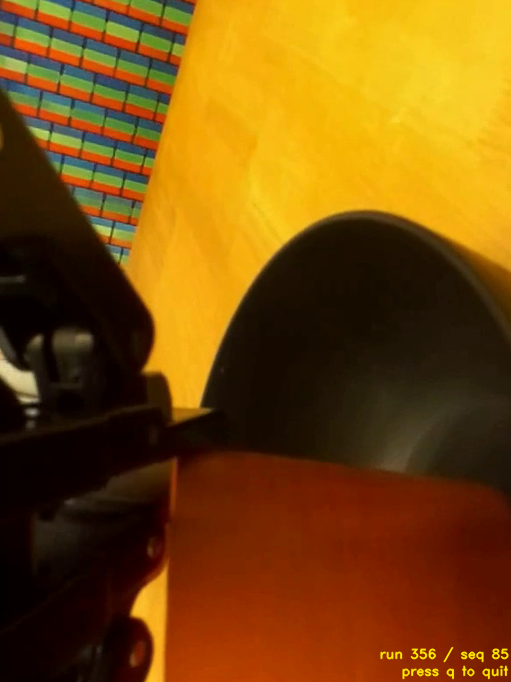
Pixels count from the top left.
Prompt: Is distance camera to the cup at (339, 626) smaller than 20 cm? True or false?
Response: true

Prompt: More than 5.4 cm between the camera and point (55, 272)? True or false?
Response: true

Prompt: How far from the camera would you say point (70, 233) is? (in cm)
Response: It's roughly 10.0 cm from the lens.

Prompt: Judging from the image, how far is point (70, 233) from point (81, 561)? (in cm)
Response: Roughly 5.2 cm in a straight line.

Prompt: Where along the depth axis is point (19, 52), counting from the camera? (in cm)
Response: Around 87.8 cm.

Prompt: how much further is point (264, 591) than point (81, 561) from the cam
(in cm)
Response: Roughly 2.9 cm farther from the camera.

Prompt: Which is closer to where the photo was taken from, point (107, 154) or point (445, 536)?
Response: Point (445, 536) is in front.

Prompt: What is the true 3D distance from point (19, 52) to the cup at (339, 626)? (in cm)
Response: I'd say 93.8 cm.

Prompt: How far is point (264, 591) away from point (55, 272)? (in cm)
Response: approx 7.7 cm

